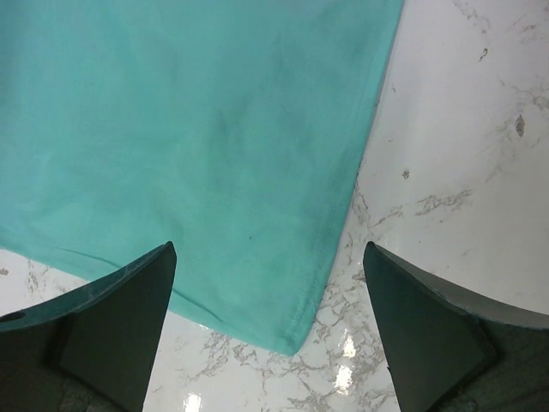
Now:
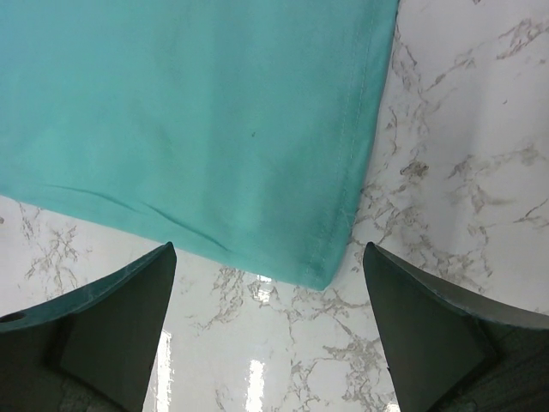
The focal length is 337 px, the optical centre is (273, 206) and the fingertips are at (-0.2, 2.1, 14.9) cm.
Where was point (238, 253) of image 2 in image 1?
[229, 323]
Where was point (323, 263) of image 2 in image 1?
[294, 336]
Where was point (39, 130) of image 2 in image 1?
[62, 204]
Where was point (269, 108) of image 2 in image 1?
[265, 222]
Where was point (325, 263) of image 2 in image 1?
[295, 336]
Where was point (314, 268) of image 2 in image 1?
[287, 340]
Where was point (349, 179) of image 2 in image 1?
[317, 279]
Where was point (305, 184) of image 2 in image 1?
[286, 278]
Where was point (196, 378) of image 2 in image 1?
out of view
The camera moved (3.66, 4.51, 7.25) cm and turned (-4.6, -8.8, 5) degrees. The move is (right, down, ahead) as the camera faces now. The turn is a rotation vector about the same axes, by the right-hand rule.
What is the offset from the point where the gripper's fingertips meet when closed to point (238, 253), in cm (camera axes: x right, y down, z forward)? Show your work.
Same point in image 1: (229, 323)
Lens distortion: small
With the camera's turn undone = (229, 323) rotated by (4.6, 8.8, -5) degrees = (290, 294)
Disparity in x = 290 − 238 = 52 px
Pixels from centre = 290 − 273 = 17 px
Depth = (focal length × move right − pixels from centre × move ahead) ÷ disparity = (337 × 3.66 − 17 × 7.25) ÷ 52 = (1233.42 − 123.25) ÷ 52 = 1110.17 ÷ 52 = 21.3 cm
Right of the camera = (x − centre x) × depth ÷ focal length = (238 − 273) × 21.3 ÷ 337 = -2.2 cm
Down from the camera = (y − centre y) × depth ÷ focal length = (253 − 206) × 21.3 ÷ 337 = 3.0 cm
From the fingertips = (right, down, depth) − fingertips = (-2.2, 3.0, 21.3) − (-0.2, 2.1, 14.9) = (-2.0, 0.9, 6.4) cm
Is that point where the fingertips would close? no
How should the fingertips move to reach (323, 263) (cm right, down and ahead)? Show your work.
Same point in image 1: (294, 336)
Lens distortion: small
With the camera's turn undone = (294, 336) rotated by (4.6, 8.8, -5) degrees = (356, 304)
Disparity in y = 304 − 263 = 41 px
Pixels from centre = 304 − 206 = 98 px
Depth = (focal length × move down − pixels from centre × move ahead) ÷ disparity = (337 × 4.51 − 98 × 7.25) ÷ 41 = (1519.87 − 710.5) ÷ 41 = 809.37 ÷ 41 = 19.7 cm
Right of the camera = (x − centre x) × depth ÷ focal length = (323 − 273) × 19.7 ÷ 337 = 2.9 cm
Down from the camera = (y − centre y) × depth ÷ focal length = (263 − 206) × 19.7 ÷ 337 = 3.3 cm
From the fingertips = (right, down, depth) − fingertips = (2.9, 3.3, 19.7) − (-0.2, 2.1, 14.9) = (3.1, 1.2, 4.8) cm
Is that point where the fingertips would close? no
